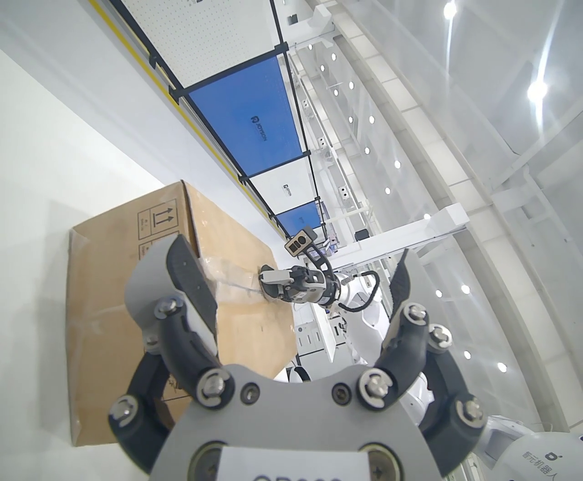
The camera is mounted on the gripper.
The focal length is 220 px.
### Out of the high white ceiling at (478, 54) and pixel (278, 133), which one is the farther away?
As for the high white ceiling at (478, 54) and pixel (278, 133), the farther away is the high white ceiling at (478, 54).

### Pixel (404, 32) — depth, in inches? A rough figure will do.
In camera coordinates, pixel (404, 32) has a depth of 184 inches.

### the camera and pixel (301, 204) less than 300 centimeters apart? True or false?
false

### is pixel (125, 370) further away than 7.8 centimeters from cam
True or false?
true

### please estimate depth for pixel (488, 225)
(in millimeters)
The z-distance from the camera to pixel (488, 225) is 4449 millimeters.

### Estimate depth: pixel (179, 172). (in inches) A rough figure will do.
Measured from the camera, pixel (179, 172) is 71 inches away.

